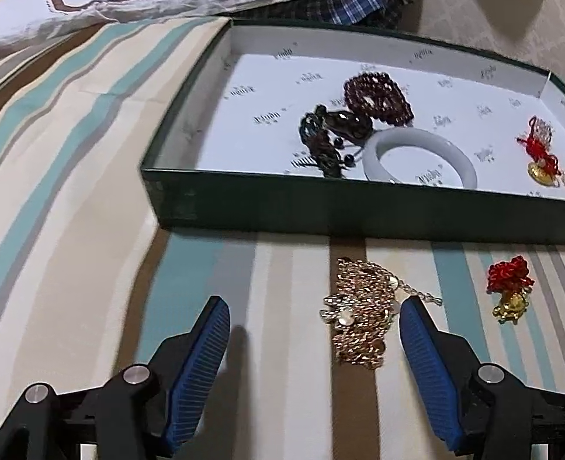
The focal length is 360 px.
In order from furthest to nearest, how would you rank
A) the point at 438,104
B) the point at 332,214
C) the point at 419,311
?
1. the point at 438,104
2. the point at 332,214
3. the point at 419,311

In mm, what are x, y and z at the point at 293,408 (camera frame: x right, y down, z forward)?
(3, 62, 114)

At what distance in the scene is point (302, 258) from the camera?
0.515 ft

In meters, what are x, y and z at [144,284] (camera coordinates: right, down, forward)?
(-0.059, 0.023, 0.144)

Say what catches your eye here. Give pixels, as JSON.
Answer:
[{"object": "gold chain", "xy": [362, 319]}]

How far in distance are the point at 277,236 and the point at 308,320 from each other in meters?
0.043

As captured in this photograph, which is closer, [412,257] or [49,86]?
[412,257]

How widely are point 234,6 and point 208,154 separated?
541mm

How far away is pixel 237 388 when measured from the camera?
11.9 cm

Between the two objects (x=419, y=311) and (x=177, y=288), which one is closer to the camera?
(x=419, y=311)

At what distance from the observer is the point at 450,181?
0.195 m

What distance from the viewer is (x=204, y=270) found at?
15.1 centimetres

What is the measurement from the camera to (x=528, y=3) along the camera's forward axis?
0.603m

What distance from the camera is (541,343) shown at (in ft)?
0.416

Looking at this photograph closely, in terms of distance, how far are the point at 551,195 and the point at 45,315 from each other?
0.297 metres

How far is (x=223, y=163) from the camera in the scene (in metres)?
0.196

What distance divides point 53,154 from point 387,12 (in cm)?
95.9

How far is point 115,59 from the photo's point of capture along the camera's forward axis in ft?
0.973
